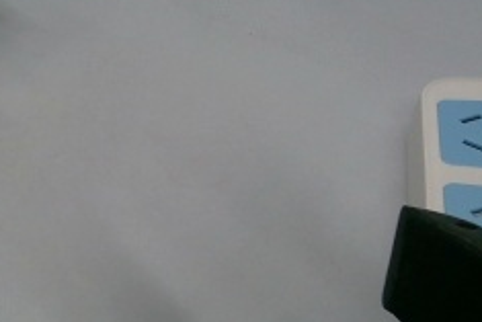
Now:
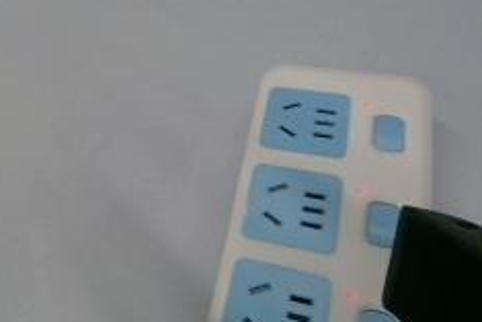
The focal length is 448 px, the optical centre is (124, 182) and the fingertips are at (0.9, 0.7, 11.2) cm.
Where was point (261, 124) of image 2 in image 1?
[437, 139]
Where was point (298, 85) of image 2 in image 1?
[473, 96]
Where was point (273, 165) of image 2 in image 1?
[468, 184]
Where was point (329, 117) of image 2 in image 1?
out of view
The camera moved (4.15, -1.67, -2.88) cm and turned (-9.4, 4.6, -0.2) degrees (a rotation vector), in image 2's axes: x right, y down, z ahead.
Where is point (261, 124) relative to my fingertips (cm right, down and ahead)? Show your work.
Same point in image 1: (437, 139)
Lens distortion: small
Without the rotation = (437, 139) rotated by (9.4, -4.6, 0.2) degrees = (394, 68)
Disparity in x = 394 - 261 = 133 px
Pixels from centre = 394 - 124 = 270 px
Depth = (focal length * move right - pixels from centre * move ahead) / disparity = (448 * 4.15 - 270 * (-2.88)) / 133 = (1859.2 - (-777.6)) / 133 = 2636.8 / 133 = 19.8 cm
Right of the camera = (x - centre x) * depth / focal length = (261 - 124) * 19.8 / 448 = 6.1 cm
Down from the camera = (y - centre y) * depth / focal length = (124 - 182) * 19.8 / 448 = -2.6 cm
From the fingertips = (right, down, depth) - fingertips = (6.1, -2.6, 19.8) - (0.9, 0.7, 11.2) = (5.2, -3.3, 8.6) cm
Between the fingers? no
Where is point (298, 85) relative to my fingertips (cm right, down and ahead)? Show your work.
Same point in image 1: (473, 96)
Lens distortion: small
Without the rotation = (473, 96) rotated by (9.4, -4.6, 0.2) degrees = (433, 25)
Disparity in x = 433 - 298 = 135 px
Pixels from centre = 433 - 124 = 309 px
Depth = (focal length * move right - pixels from centre * move ahead) / disparity = (448 * 4.15 - 309 * (-2.88)) / 135 = (1859.2 - (-889.92)) / 135 = 2749.12 / 135 = 20.4 cm
Right of the camera = (x - centre x) * depth / focal length = (298 - 124) * 20.4 / 448 = 7.9 cm
Down from the camera = (y - centre y) * depth / focal length = (85 - 182) * 20.4 / 448 = -4.4 cm
From the fingertips = (right, down, depth) - fingertips = (7.9, -4.4, 20.4) - (0.9, 0.7, 11.2) = (7.0, -5.1, 9.2) cm
Between the fingers? no
